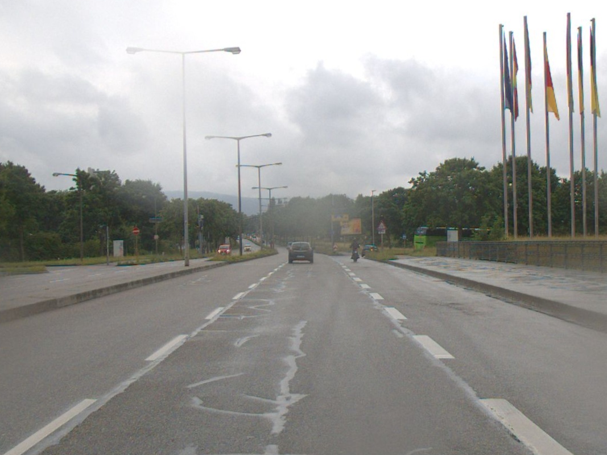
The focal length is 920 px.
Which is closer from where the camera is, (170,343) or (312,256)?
(170,343)

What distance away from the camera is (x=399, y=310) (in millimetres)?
18787

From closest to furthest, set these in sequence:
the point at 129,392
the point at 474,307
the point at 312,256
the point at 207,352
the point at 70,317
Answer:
the point at 129,392, the point at 207,352, the point at 70,317, the point at 474,307, the point at 312,256

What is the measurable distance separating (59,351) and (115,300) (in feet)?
32.7

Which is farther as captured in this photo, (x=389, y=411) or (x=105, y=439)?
(x=389, y=411)

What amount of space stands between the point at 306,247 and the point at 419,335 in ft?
159

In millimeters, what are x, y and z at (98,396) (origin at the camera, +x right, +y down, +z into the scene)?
(-1882, 1484, 8501)

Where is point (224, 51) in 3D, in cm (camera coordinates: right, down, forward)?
(-388, -829, 4549)

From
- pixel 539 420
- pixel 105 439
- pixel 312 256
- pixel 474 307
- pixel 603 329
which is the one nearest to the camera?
pixel 105 439

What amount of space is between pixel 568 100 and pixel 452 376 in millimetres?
73837

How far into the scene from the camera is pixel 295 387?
29.9ft

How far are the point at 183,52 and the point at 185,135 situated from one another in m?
3.84

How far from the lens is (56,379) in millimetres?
9576

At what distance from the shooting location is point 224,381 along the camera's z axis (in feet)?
30.9

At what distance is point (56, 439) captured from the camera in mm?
6608

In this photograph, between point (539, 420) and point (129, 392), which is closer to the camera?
point (539, 420)

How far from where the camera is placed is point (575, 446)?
630cm

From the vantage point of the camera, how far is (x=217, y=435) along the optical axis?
678 cm

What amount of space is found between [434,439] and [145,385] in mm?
3665

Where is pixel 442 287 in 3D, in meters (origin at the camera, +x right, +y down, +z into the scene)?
(4.23, 1.74, 27.73)

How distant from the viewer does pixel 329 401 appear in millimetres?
8170

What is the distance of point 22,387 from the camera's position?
908cm

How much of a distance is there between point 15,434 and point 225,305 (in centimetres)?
1347
